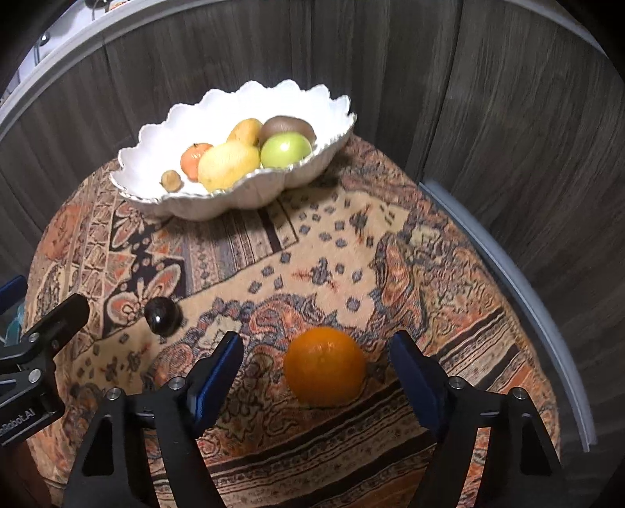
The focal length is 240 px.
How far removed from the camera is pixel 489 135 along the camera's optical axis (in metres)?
0.197

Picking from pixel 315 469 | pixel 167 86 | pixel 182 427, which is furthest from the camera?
pixel 167 86

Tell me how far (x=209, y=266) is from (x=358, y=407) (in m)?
0.158

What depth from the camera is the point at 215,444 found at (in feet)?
0.379

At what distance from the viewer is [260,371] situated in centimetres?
14.5

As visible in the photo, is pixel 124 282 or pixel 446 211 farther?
pixel 446 211

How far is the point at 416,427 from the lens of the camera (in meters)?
0.116

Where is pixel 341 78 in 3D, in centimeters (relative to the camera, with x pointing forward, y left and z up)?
(36.7, -5.2, 37.7)

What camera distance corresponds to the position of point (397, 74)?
0.258 meters

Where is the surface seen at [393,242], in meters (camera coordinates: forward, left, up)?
(0.177, -0.059, 0.020)

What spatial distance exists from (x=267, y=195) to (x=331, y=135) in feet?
0.386

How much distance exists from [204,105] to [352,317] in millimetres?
366

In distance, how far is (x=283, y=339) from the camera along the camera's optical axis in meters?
0.157

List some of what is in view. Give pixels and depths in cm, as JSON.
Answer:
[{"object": "orange", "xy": [324, 366], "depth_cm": 11.5}]

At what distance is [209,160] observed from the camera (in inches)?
7.35

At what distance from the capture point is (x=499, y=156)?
0.657ft

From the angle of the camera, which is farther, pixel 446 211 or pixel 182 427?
pixel 446 211

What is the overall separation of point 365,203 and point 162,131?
0.984 feet
